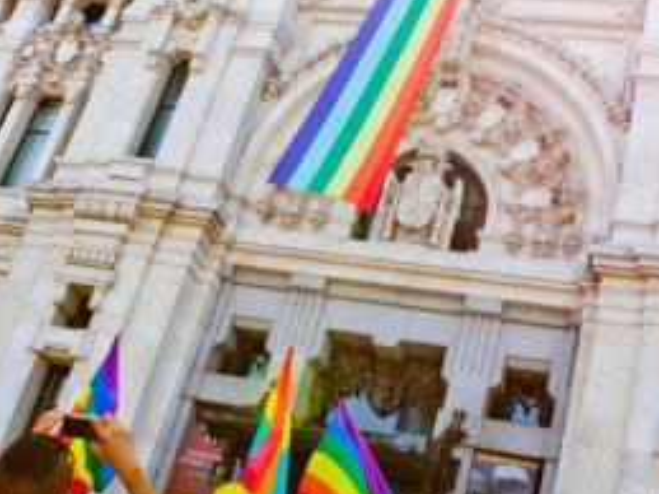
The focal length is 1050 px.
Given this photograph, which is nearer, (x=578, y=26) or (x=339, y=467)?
(x=339, y=467)

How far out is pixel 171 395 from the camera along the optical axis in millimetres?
18141

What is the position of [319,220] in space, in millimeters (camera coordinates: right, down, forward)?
(-188, -511, 19763)

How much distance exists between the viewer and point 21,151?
2419 cm

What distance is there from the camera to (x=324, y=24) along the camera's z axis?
22.2 m

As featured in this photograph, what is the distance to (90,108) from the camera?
22.1m

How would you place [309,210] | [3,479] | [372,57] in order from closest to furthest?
[3,479], [372,57], [309,210]

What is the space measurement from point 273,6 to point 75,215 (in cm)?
600

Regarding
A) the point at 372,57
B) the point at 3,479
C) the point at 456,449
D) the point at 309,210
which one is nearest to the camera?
the point at 3,479

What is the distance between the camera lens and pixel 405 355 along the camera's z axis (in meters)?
18.4

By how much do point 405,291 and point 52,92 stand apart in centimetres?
1083

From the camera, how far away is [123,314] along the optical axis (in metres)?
18.6

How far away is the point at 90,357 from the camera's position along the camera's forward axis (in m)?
18.4

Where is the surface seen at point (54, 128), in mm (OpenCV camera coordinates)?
(-6232, -2697, 23936)

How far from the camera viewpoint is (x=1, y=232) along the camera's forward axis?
22.5 m

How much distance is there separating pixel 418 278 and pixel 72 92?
402 inches

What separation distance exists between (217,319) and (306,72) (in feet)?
18.2

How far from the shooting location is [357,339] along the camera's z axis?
735 inches

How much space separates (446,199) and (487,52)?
132 inches

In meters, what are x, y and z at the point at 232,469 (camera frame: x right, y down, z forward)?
(-1.61, 3.71, 17.84)

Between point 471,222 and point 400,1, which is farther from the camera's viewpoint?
point 471,222

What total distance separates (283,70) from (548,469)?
32.5 ft

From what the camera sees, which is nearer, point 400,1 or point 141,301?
point 400,1
